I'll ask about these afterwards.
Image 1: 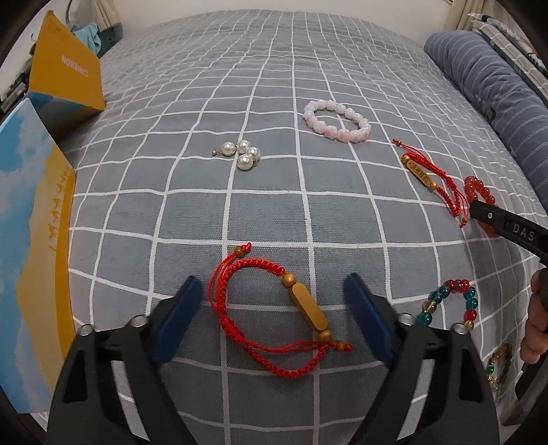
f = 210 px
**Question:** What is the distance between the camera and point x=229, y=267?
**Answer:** about 0.111 metres

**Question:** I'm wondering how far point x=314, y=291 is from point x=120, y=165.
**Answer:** about 0.193 metres

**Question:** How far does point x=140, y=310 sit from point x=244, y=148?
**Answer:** about 0.139 metres

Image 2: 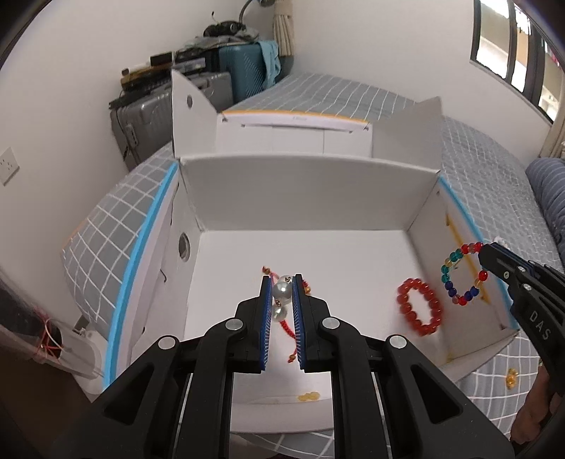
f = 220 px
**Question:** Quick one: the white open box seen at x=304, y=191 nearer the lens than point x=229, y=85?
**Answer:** yes

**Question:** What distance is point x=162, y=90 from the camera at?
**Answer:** about 0.520 metres

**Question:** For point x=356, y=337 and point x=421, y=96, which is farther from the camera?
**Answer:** point x=421, y=96

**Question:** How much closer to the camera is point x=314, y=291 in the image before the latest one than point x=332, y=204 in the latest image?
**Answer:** 0.160 metres

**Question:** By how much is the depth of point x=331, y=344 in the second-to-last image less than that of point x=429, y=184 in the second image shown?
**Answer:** 0.146 metres

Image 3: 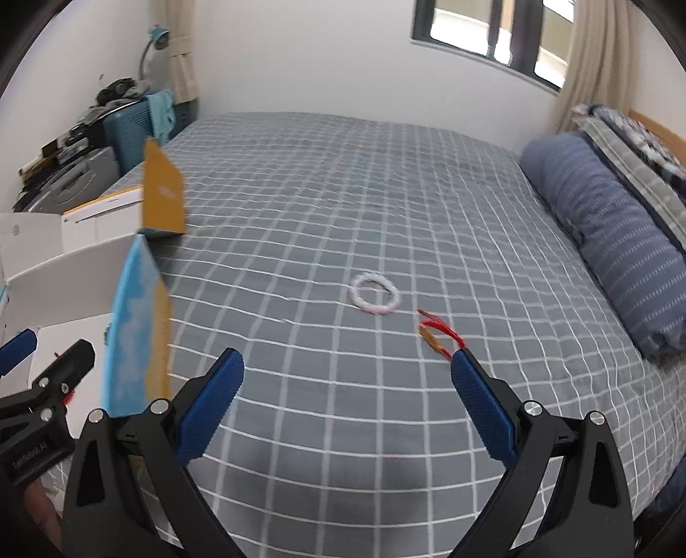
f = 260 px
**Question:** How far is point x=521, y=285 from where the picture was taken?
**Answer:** about 0.405 metres

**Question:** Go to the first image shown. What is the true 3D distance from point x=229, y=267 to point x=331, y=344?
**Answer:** about 0.069 metres

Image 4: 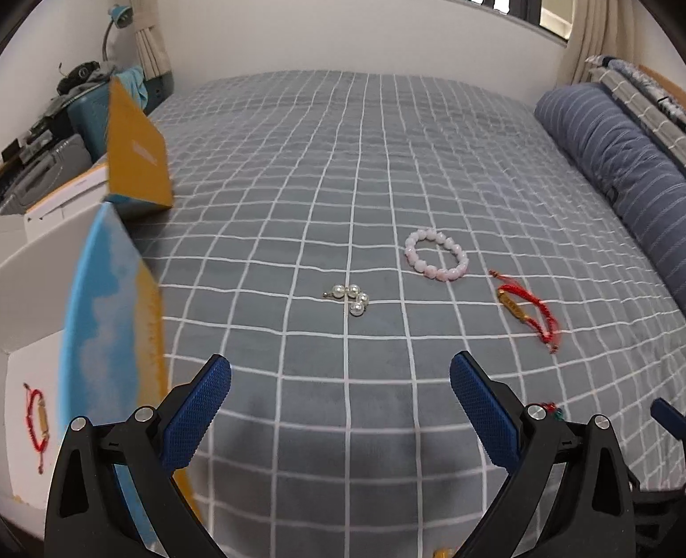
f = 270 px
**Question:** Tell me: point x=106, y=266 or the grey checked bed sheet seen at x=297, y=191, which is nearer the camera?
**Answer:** point x=106, y=266

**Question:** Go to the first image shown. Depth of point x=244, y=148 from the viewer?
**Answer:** about 0.160 metres

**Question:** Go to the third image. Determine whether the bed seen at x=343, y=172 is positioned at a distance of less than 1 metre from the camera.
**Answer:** yes

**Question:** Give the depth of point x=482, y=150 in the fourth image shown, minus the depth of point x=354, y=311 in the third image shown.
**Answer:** 0.179 metres

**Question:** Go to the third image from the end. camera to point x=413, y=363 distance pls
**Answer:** about 0.049 metres

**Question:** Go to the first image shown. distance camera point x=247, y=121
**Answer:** about 0.184 metres

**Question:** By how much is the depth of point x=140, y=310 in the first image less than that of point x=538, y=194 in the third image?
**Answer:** 0.644 metres

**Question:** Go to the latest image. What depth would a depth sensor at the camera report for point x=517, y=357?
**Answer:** about 0.196 metres

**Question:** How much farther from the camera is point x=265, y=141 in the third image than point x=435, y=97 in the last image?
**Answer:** 0.108 metres

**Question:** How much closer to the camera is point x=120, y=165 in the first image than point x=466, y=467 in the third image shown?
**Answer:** 0.044 metres

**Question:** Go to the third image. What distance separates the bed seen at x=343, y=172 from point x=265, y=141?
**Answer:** about 0.356 metres

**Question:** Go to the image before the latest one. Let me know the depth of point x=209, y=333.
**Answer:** about 0.283 metres

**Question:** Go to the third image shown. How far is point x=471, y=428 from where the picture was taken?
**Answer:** about 0.229 metres

